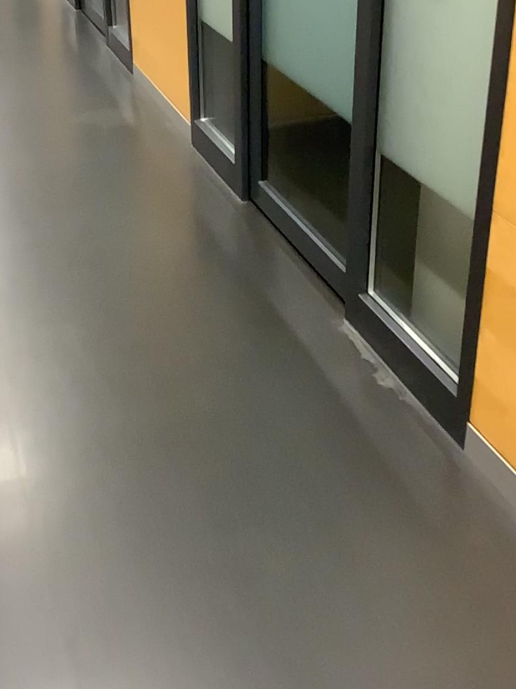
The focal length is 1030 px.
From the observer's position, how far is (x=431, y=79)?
223cm

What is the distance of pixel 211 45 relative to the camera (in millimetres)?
3622

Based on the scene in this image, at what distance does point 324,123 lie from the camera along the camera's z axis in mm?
3857

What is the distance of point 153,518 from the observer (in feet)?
7.06

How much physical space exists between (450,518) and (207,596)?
532 millimetres

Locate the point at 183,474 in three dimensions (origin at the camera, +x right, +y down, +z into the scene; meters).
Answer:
(-0.17, 0.28, 2.28)

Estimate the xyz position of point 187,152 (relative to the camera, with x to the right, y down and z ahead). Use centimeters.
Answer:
(-27, -75, 399)

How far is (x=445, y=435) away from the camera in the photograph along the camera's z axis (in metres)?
2.38

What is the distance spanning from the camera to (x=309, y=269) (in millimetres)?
3097

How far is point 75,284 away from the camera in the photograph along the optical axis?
3.04 meters

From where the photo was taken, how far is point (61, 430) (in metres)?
2.41

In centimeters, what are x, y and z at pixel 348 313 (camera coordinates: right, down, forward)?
(25, -9, 287)

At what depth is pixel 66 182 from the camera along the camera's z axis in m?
3.75
